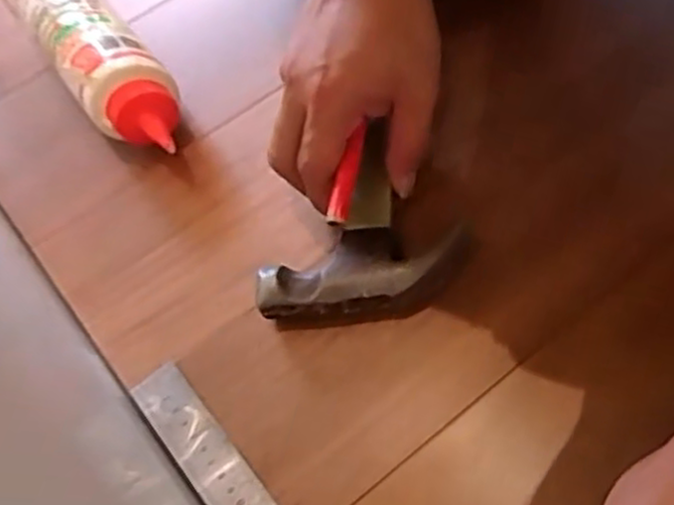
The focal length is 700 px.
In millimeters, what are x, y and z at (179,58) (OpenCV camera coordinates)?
(-108, -140, 583)

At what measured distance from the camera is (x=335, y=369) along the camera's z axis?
1.350 feet

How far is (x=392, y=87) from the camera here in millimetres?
406

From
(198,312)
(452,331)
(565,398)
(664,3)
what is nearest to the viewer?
(565,398)

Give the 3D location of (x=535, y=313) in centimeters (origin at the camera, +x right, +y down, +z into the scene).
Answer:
(11.5, 3.5, 39.2)

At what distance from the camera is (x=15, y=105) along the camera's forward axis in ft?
1.925

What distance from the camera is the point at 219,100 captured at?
53.9 cm

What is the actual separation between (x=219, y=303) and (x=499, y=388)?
0.181 meters

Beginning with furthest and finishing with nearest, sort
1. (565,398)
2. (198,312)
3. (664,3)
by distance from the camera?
(664,3)
(198,312)
(565,398)

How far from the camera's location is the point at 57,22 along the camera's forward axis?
529 mm

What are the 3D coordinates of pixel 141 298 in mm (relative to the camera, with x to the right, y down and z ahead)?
(-114, 31, 471)

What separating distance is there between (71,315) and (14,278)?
0.048 meters

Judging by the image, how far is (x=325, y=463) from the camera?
38.0 centimetres

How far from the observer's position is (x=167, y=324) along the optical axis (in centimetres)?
45.5

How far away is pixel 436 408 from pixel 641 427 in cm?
11.3

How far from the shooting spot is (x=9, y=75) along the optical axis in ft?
1.976

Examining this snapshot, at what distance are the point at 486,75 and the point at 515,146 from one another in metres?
0.062

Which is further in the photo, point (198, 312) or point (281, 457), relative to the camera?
point (198, 312)

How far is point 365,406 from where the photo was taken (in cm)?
39.3

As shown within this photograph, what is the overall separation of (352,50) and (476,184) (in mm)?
111

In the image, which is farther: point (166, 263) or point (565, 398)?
point (166, 263)

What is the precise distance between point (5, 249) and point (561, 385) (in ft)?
1.175
